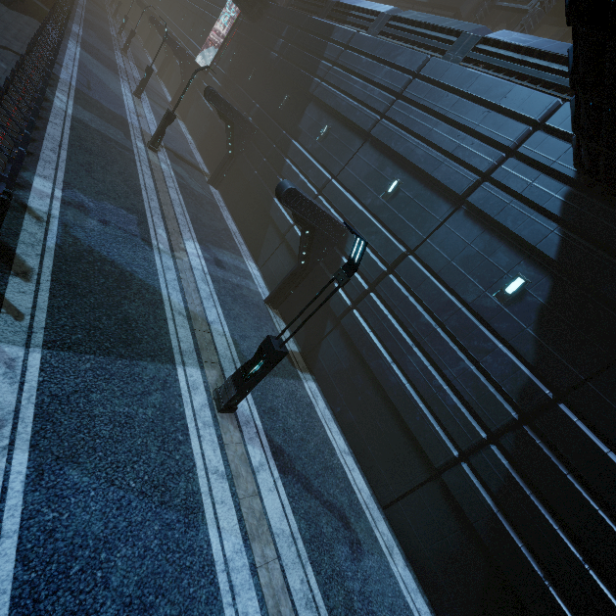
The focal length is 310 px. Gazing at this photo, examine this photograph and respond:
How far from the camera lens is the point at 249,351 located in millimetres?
10949

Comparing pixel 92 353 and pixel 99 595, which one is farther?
pixel 92 353

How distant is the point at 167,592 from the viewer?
16.1 feet

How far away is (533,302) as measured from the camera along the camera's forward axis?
847 centimetres

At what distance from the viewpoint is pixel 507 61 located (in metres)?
11.2

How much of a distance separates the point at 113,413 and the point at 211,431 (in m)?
2.20

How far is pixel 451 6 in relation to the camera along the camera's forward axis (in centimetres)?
2479

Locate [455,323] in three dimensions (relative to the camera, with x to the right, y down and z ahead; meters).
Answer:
(4.46, 0.47, 9.43)

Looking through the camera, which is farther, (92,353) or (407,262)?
(407,262)

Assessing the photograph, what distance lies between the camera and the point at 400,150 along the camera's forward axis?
40.8ft

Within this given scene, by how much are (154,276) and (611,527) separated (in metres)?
13.2

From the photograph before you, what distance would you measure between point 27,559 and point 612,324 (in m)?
11.7

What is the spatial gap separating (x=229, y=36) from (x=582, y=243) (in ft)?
109

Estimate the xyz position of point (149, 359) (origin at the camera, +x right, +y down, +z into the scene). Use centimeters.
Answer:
(-395, 129, 782)

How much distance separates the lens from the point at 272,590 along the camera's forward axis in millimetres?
5944

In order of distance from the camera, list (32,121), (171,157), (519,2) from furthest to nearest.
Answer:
(519,2) > (171,157) > (32,121)

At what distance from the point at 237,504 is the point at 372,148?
13.9 meters

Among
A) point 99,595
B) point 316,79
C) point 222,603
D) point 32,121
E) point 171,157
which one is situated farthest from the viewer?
point 171,157

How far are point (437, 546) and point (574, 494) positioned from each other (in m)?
3.73

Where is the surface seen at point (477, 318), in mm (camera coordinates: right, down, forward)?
(5133, 329, 9478)

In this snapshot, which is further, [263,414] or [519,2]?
[519,2]

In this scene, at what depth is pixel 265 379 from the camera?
1044cm

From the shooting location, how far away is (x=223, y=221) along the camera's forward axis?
18.4 meters
